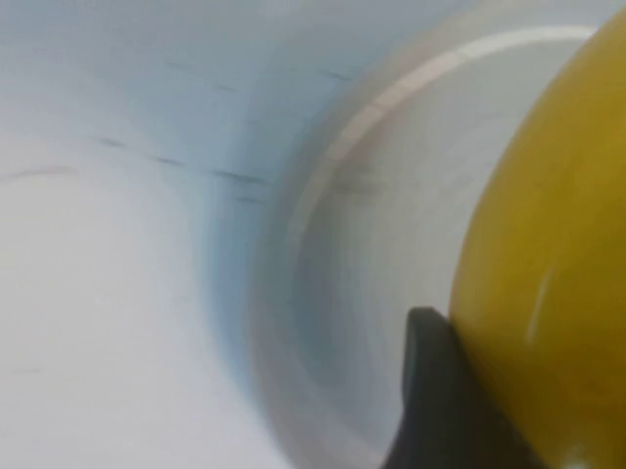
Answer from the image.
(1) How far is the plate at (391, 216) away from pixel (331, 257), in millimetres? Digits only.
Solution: 25
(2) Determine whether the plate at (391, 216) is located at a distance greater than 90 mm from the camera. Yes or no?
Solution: yes
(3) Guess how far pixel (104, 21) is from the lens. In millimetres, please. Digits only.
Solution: 181
